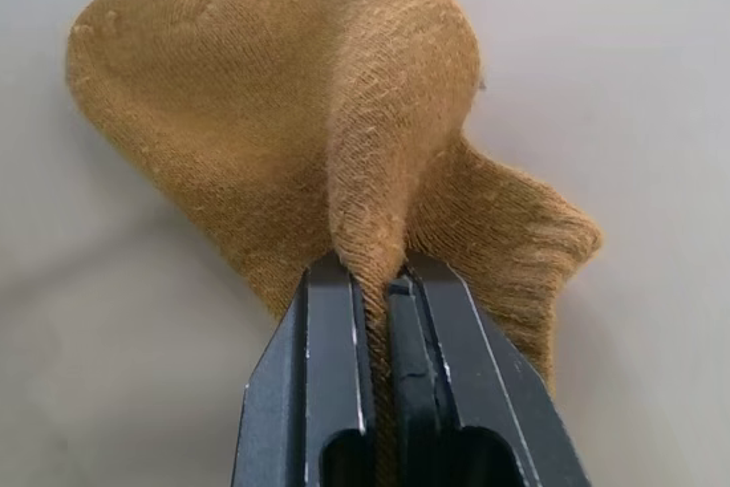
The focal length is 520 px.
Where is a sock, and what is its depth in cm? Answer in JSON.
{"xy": [288, 81], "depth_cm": 11.0}
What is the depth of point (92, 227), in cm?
10.9
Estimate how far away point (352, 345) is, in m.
0.07
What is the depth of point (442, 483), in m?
0.06
